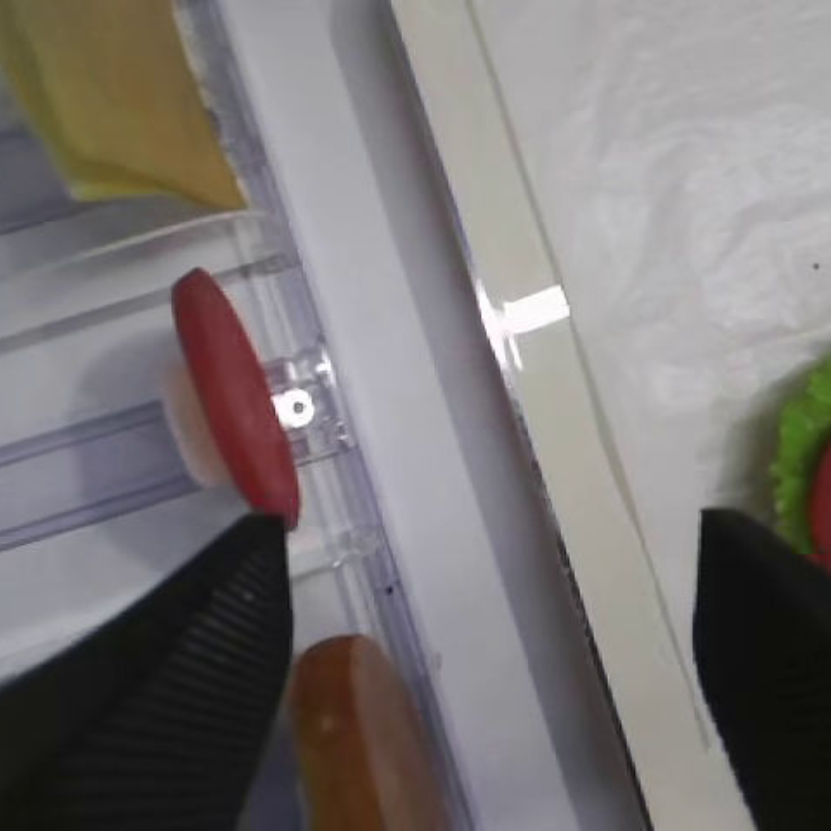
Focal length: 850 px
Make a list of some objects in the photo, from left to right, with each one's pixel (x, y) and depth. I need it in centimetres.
- red tomato slice: [227, 376], 23.5 cm
- brown sausage: [360, 745], 21.3 cm

